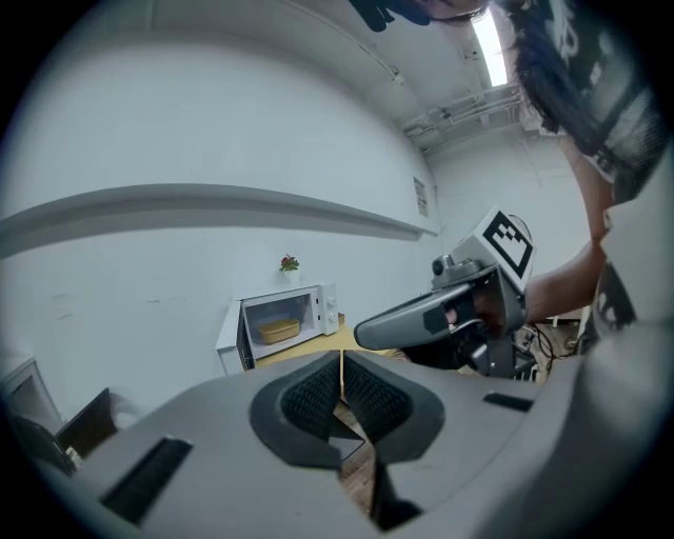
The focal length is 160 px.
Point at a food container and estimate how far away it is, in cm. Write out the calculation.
Location: (278, 331)
Opposite edges: (261, 336), (300, 324)
Size in the image = sqrt((300 - 261)^2 + (336 - 324)^2) = 41 px
Actual size: about 16.3 cm
Depth = focal length * actual size / size in the image = 160 * 16.3 / 41 = 63.6 cm
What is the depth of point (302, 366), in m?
0.081
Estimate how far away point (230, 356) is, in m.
0.183
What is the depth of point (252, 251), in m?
0.817
